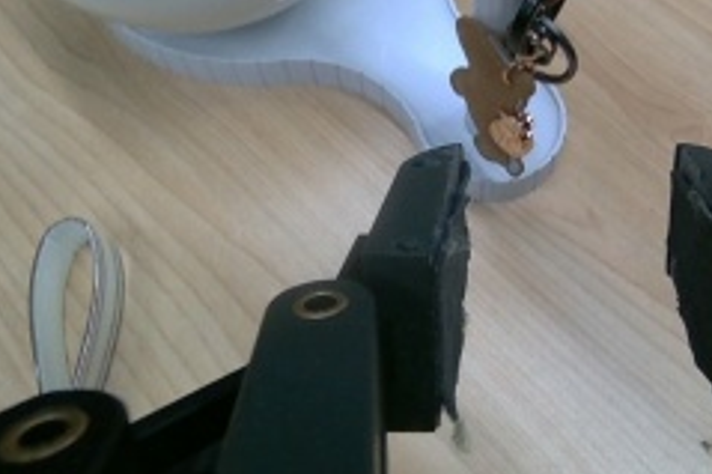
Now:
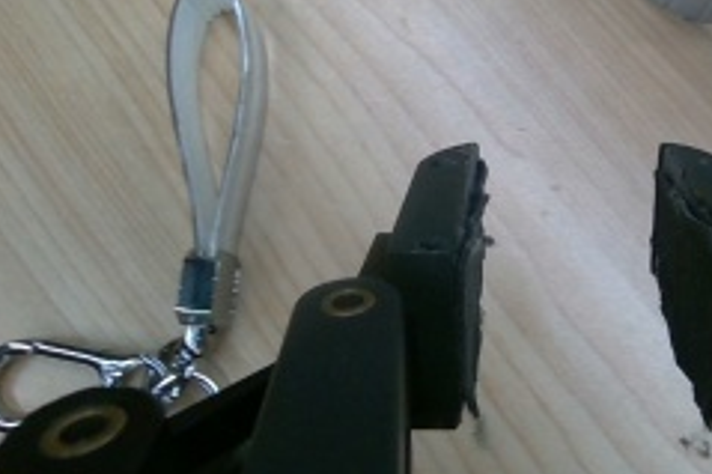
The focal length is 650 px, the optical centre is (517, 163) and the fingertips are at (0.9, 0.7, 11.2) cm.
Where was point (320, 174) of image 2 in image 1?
[166, 370]
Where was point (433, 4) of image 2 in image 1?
[265, 215]
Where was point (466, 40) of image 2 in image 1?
[291, 240]
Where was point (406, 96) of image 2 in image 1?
[241, 294]
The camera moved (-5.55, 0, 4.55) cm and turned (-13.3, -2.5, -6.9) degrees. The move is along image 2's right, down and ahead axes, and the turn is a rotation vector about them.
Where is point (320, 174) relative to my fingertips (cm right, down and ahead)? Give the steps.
Same point in image 1: (166, 370)
Lens distortion: small
Without the rotation = (166, 370) rotated by (13.3, 2.5, 6.9) degrees = (202, 171)
Disparity in x = 202 − 320 = -118 px
Pixels from centre = 202 − 517 = -315 px
Depth = (focal length × move right − pixels from centre × move ahead) ÷ disparity = (650 × (-5.55) − (-315) × 4.55) ÷ (-118) = (-3607.5 − (-1433.25)) ÷ (-118) = -2174.25 ÷ (-118) = 18.4 cm
Right of the camera = (x − centre x) × depth ÷ focal length = (320 − 517) × 18.4 ÷ 650 = -5.6 cm
Down from the camera = (y − centre y) × depth ÷ focal length = (174 − 163) × 18.4 ÷ 650 = 0.3 cm
Offset = (right, down, depth) − fingertips = (-5.6, 0.3, 18.4) − (0.9, 0.7, 11.2) = (-6.5, -0.4, 7.2) cm
Between the fingers? no
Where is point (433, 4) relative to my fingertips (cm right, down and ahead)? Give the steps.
Same point in image 1: (265, 215)
Lens distortion: small
Without the rotation = (265, 215) rotated by (13.3, 2.5, 6.9) degrees = (299, 35)
Disparity in x = 299 − 433 = -134 px
Pixels from centre = 299 − 517 = -218 px
Depth = (focal length × move right − pixels from centre × move ahead) ÷ disparity = (650 × (-5.55) − (-218) × 4.55) ÷ (-134) = (-3607.5 − (-991.9)) ÷ (-134) = -2615.6 ÷ (-134) = 19.5 cm
Right of the camera = (x − centre x) × depth ÷ focal length = (433 − 517) × 19.5 ÷ 650 = -2.5 cm
Down from the camera = (y − centre y) × depth ÷ focal length = (4 − 163) × 19.5 ÷ 650 = -4.8 cm
Offset = (right, down, depth) − fingertips = (-2.5, -4.8, 19.5) − (0.9, 0.7, 11.2) = (-3.4, -5.5, 8.3) cm
Between the fingers? no
